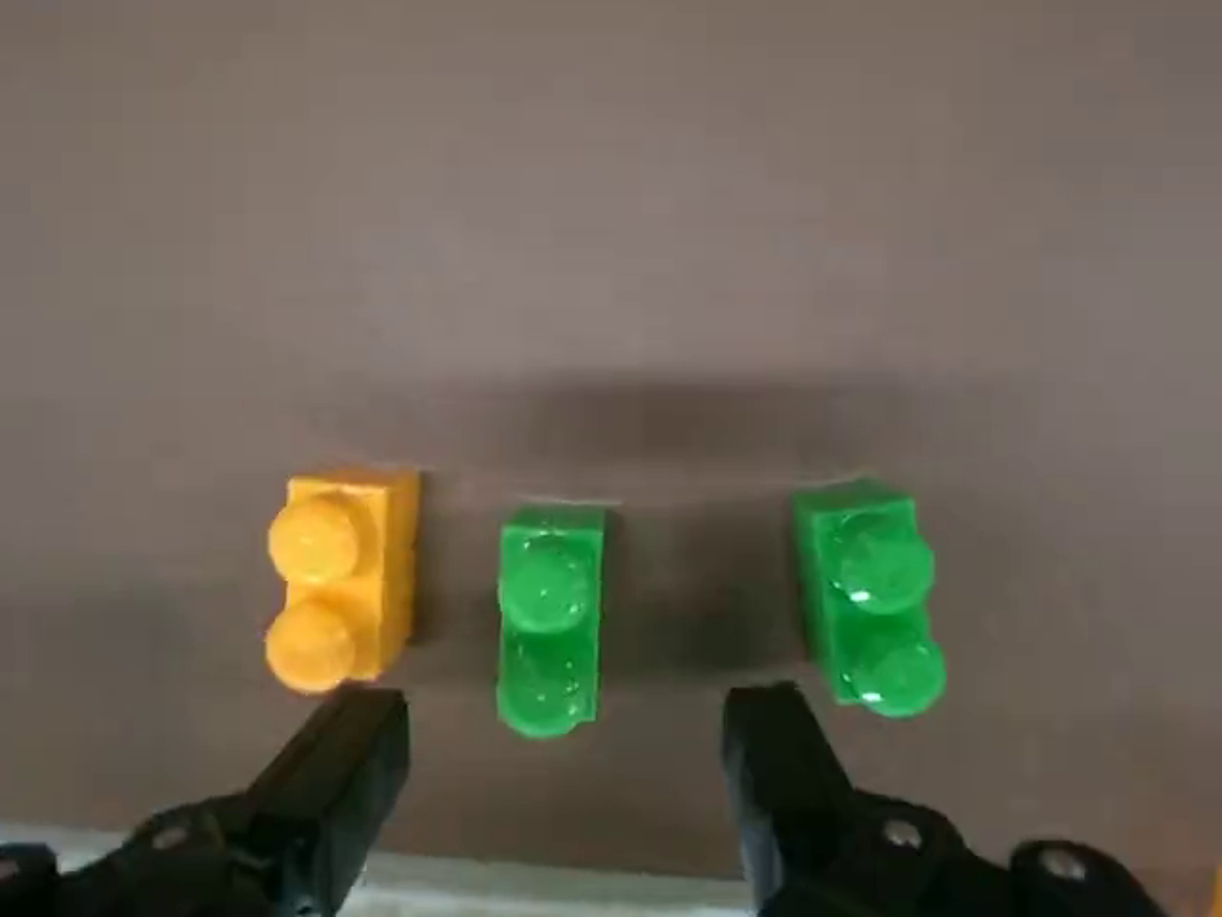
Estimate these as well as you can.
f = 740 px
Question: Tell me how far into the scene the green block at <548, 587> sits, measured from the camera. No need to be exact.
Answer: 8 inches

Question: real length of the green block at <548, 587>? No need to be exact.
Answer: 3 inches

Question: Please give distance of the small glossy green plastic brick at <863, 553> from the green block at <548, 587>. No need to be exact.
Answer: 4 inches

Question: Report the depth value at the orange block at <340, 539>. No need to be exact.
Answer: 8 inches

